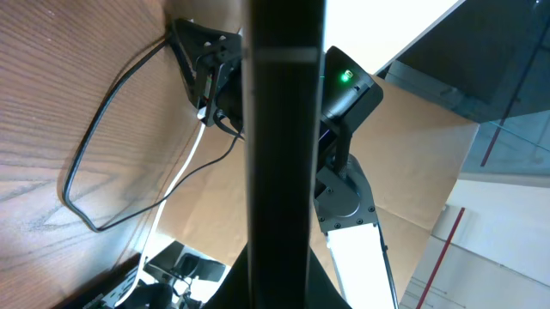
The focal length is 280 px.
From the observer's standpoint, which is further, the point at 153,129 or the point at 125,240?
the point at 125,240

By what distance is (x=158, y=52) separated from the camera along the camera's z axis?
31.7 centimetres

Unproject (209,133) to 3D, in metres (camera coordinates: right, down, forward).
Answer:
(-0.168, -0.053, 0.690)

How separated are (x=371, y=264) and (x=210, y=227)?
0.78 m

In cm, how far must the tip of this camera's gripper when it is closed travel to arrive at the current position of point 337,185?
16.7

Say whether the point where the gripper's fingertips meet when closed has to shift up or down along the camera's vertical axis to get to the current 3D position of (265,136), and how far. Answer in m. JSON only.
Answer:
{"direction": "up", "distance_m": 0.037}

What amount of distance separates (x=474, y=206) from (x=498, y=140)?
733 millimetres

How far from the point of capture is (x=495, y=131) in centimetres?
272.2

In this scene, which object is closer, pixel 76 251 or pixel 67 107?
pixel 67 107

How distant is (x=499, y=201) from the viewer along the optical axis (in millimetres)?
2106

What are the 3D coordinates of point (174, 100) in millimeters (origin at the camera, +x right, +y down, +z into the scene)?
(-155, -81, 418)

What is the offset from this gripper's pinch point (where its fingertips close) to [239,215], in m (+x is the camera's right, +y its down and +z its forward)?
(-0.131, 0.177, 0.884)

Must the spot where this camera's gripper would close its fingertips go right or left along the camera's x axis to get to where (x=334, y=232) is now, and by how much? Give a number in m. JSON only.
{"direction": "right", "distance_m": 0.057}

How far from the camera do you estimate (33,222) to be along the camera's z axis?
0.835 feet

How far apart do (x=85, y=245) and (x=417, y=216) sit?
3.059 ft

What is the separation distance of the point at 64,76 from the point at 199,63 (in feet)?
0.36

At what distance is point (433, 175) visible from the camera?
0.94 meters

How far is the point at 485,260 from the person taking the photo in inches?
105.83

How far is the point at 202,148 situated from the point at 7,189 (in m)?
0.50

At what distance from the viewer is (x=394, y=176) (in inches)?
37.31

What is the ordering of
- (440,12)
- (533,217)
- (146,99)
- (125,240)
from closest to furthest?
1. (146,99)
2. (125,240)
3. (440,12)
4. (533,217)

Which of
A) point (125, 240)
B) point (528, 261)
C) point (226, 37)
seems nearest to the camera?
point (226, 37)

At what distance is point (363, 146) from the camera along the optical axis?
95.2 cm

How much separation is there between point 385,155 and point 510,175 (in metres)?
1.21

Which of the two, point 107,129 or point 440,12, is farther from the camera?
point 440,12

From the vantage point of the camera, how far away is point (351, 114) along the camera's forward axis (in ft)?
0.85

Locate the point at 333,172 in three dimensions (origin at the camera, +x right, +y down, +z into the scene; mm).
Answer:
(50, 16, 251)
